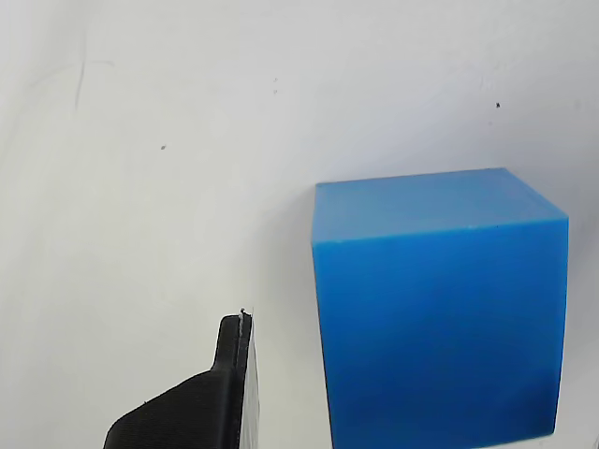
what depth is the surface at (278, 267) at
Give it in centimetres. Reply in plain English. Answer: Looks like 18.9 cm.
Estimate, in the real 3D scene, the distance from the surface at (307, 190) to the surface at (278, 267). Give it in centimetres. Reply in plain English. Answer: Somewhere around 2.4 cm.
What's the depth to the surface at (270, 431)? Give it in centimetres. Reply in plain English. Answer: 20.5 cm or so.
